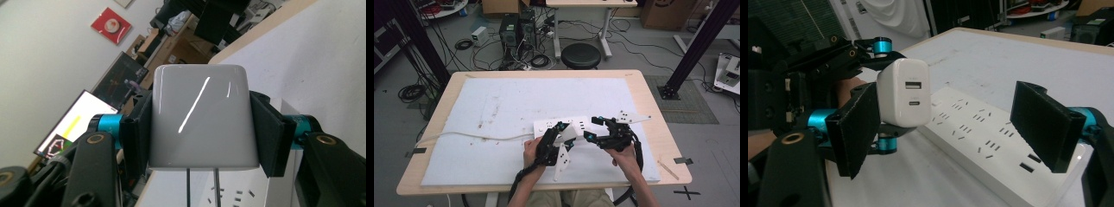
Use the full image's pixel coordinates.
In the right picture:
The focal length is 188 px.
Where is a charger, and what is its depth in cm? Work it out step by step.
Position in the image: (905, 92)
Endpoints: (903, 58), (903, 127)
Apparent size = 127 - 58 = 69 px
Actual size ≈ 4.7 cm
Depth = focal length × actual size / apparent size = 188 × 4.7 / 69 = 12.8 cm
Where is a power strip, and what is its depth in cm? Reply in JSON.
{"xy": [990, 146], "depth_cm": 20.8}
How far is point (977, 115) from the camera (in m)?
0.25
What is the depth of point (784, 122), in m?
0.15
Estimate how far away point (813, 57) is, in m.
0.16
